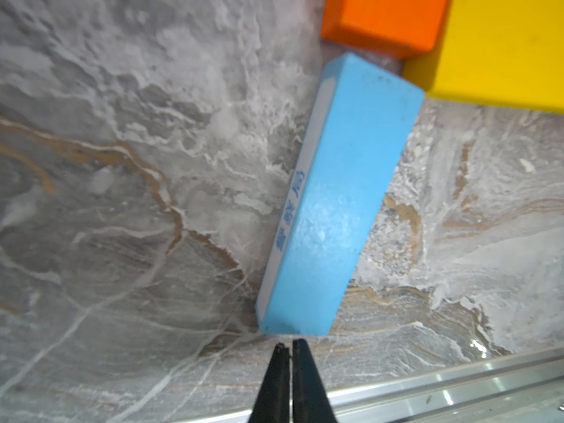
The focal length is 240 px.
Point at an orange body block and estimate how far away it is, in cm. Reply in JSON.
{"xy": [392, 28], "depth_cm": 6.0}
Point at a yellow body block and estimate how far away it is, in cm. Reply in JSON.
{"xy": [538, 54], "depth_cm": 7.3}
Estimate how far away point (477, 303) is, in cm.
13.9
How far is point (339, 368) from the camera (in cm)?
12.6
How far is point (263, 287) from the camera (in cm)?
8.8
